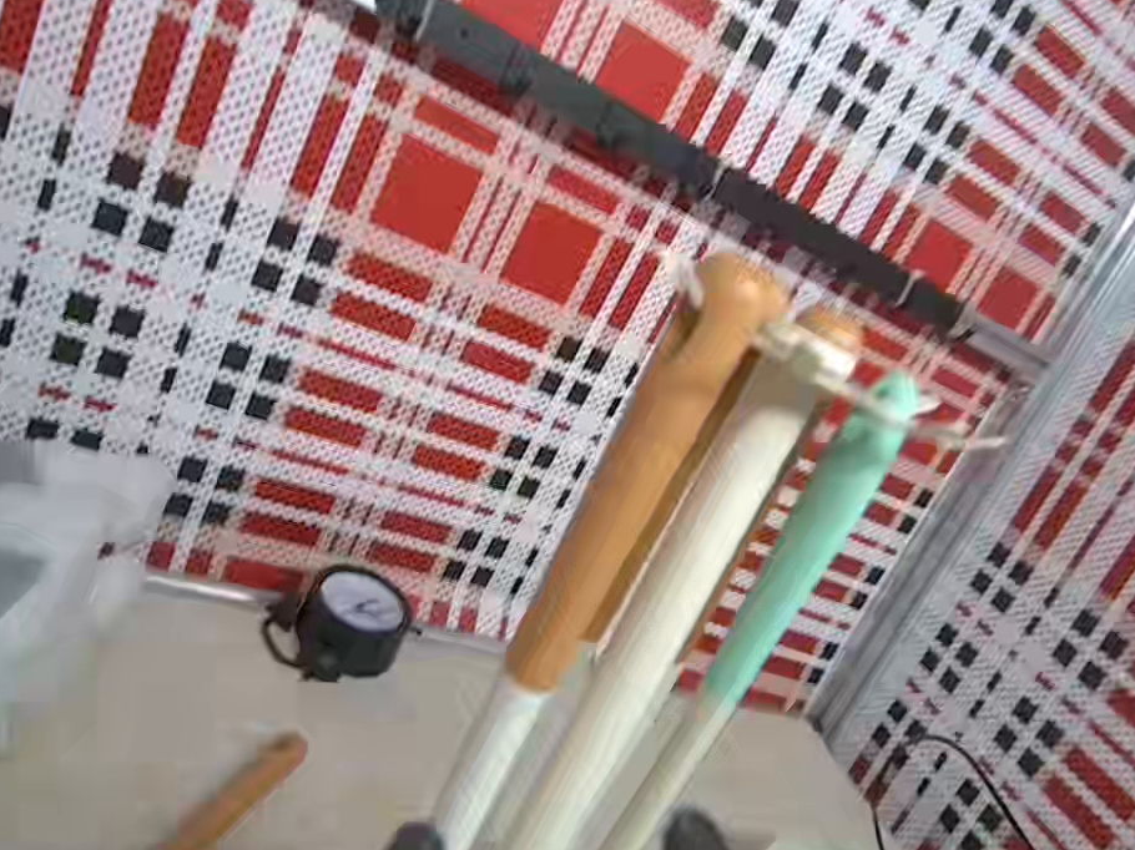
Input: depth from camera for the mint-green skimmer handle located at (781,597)
Output: It's 25.5 cm away.
Input: I'm wondering whether the black alarm clock located at (349,618) is less wide than 8 cm.
Output: No.
